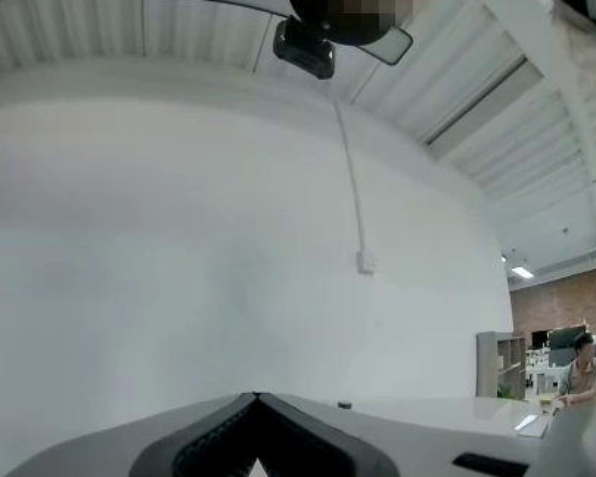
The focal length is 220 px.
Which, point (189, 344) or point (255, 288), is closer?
point (189, 344)

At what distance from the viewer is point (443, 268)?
4.288ft

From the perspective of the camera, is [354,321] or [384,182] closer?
[354,321]

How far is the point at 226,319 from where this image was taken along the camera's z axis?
65.6 cm

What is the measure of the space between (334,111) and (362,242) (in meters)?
0.956

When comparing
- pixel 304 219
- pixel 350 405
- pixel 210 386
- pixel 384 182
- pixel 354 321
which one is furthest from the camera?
pixel 384 182

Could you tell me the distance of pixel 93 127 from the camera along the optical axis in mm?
721

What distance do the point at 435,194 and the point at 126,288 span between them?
6.438 feet

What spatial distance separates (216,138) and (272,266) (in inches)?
25.35

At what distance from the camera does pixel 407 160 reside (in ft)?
5.296

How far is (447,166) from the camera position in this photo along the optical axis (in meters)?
1.994

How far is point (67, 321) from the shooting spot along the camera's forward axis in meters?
0.427

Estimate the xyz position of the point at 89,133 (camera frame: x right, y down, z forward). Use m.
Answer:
(-0.874, -0.516, 0.701)

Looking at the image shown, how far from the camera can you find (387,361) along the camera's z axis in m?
0.866

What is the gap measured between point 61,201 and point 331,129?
4.595ft

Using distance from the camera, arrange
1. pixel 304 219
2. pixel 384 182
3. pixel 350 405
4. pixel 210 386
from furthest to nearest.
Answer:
1. pixel 384 182
2. pixel 304 219
3. pixel 350 405
4. pixel 210 386

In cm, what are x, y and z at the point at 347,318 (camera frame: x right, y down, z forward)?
(20.6, 31.4, 85.8)

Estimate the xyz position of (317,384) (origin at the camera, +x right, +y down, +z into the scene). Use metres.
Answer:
(0.088, 0.519, 0.695)

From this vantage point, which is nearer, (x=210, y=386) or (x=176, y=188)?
(x=210, y=386)

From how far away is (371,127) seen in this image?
1.572 m

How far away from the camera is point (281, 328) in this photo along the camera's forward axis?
724 mm

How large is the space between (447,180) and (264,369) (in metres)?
2.088

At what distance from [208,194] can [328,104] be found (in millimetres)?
1132
